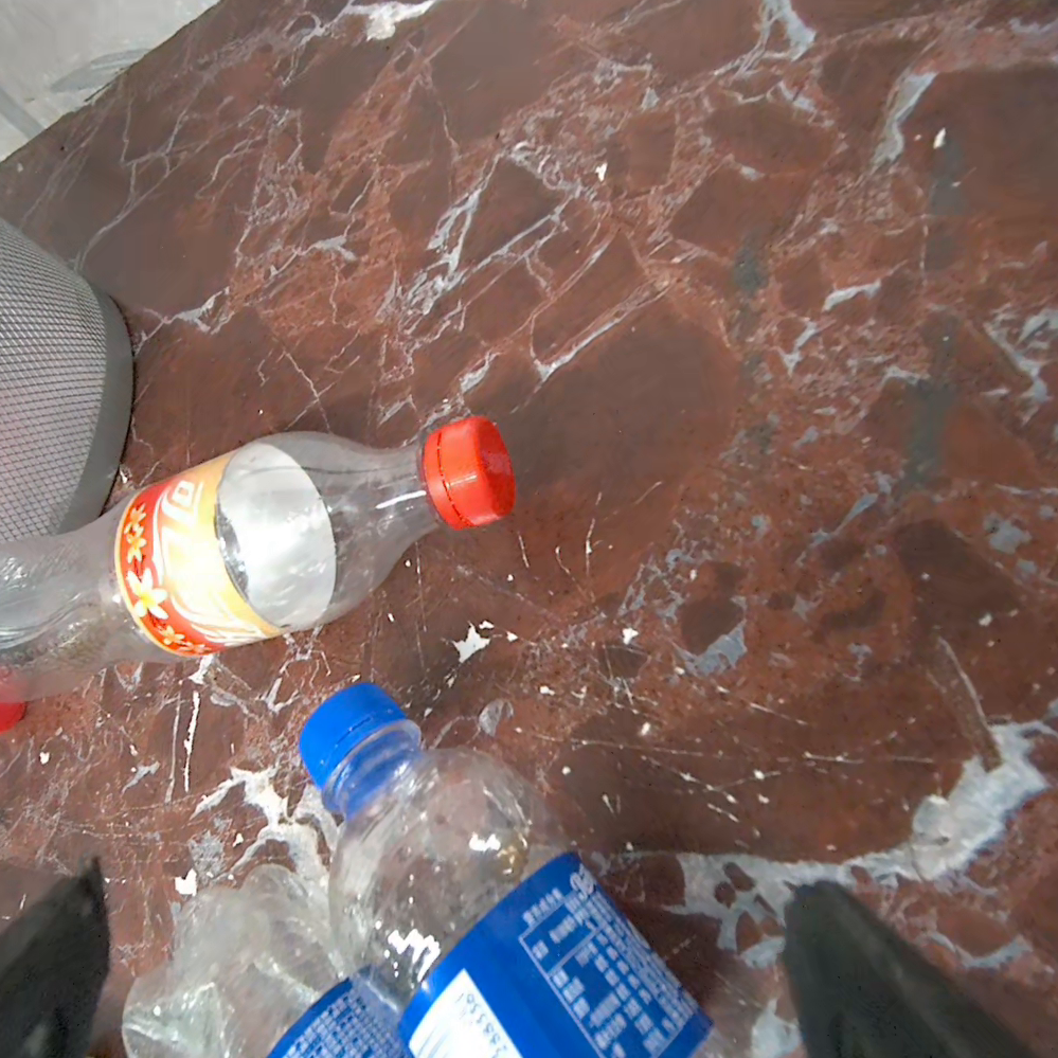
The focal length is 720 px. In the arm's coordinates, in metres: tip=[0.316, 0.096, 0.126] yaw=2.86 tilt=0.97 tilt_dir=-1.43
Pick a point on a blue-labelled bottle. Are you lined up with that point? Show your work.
Blue-labelled bottle: pixel (551, 1021)
Going straight down, the gripper lands at: (657, 862)
Error right in the picture ≈ -0.009 m
Error up in the picture ≈ -0.023 m
Picture right, in the arm's axes = (cos(yaw), sin(yaw)) = (cos(2.86), sin(2.86)) = (-0.961, 0.278)
Picture up, in the arm's axes = (-sin(yaw), cos(yaw)) = (-0.278, -0.961)
Move = error right · picture right + error up · picture up = -0.009 · (-0.961, 0.278) + (-0.023) · (-0.278, -0.961) = (0.015, 0.020) m
New position = tip + move = (0.316, 0.096) + (0.015, 0.020) = (0.331, 0.116) m
Distance to move = √(0.015² + 0.020²) = 0.025 m
Lined up (within 0.02 m)? 0.025 ≥ 0.02, so no
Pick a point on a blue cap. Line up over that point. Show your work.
Blue cap: pixel (360, 707)
Going straight down, the gripper lands at: (657, 862)
Error right in the picture ≈ -0.067 m
Error up in the picture ≈ 0.037 m
Picture right, in the arm's axes = (cos(yaw), sin(yaw)) = (cos(2.86), sin(2.86)) = (-0.961, 0.278)
Picture up, in the arm's axes = (-sin(yaw), cos(yaw)) = (-0.278, -0.961)
Move = error right · picture right + error up · picture up = -0.067 · (-0.961, 0.278) + 0.037 · (-0.278, -0.961) = (0.054, -0.054) m
New position = tip + move = (0.316, 0.096) + (0.054, -0.054) = (0.370, 0.042) m
Distance to move = √(0.054² + (-0.054)²) = 0.076 m
Lined up before the move (within 0.02 m)? 0.076 ≥ 0.02, so no
